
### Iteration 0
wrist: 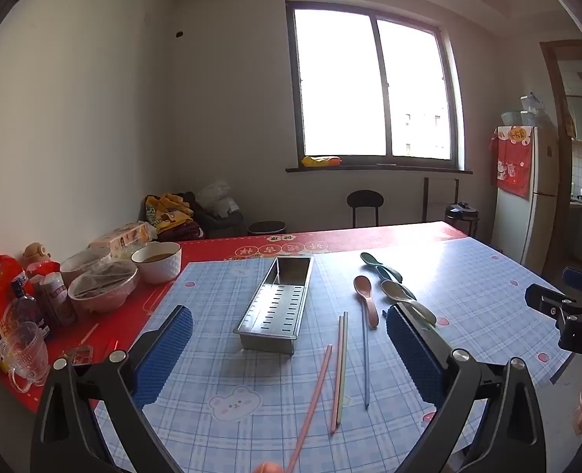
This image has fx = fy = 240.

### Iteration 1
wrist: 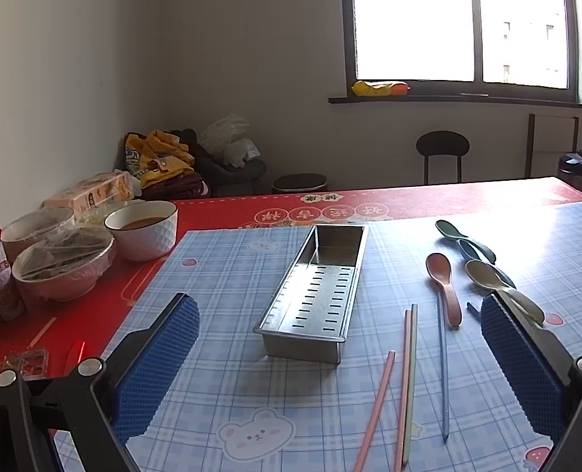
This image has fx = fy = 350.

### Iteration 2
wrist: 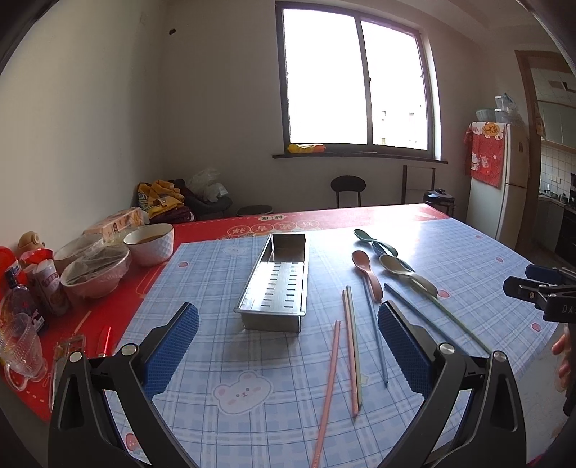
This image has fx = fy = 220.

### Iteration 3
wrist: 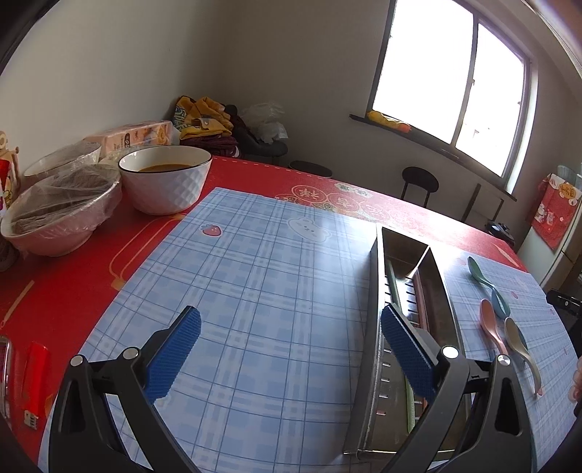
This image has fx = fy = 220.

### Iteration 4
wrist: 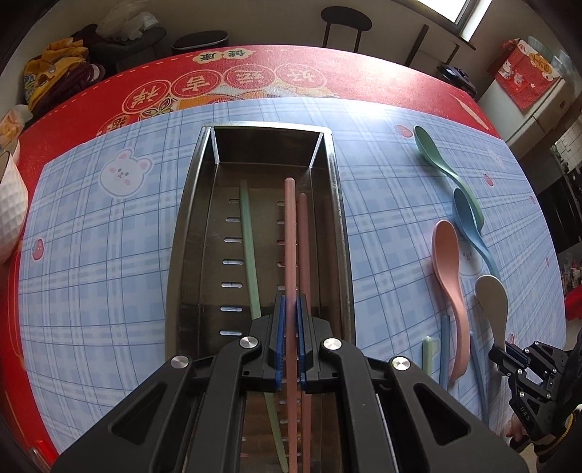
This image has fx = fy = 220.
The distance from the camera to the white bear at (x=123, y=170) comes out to 164 millimetres.
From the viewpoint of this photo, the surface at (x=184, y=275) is 109 millimetres away.
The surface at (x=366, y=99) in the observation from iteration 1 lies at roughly 1420 millimetres from the camera.
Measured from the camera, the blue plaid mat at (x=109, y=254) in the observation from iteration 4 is 136 millimetres away.
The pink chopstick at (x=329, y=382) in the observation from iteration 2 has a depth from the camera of 211 millimetres.
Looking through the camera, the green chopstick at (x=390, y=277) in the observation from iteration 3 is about 267 millimetres away.
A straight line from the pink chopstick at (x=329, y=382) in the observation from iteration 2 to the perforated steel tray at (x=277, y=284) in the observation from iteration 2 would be 220 millimetres long.
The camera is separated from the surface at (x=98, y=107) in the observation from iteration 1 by 975 millimetres.
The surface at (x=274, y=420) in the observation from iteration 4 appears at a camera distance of 114 millimetres.
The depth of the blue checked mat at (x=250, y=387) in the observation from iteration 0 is 272 millimetres.
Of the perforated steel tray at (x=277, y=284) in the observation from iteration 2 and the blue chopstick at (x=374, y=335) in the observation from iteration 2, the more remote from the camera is the perforated steel tray.
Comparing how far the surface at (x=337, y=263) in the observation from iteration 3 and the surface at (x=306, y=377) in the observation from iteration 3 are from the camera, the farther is the surface at (x=337, y=263) in the observation from iteration 3.
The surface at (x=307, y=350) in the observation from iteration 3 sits 168 millimetres from the camera.
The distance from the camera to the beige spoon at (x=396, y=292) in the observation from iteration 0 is 444 millimetres.
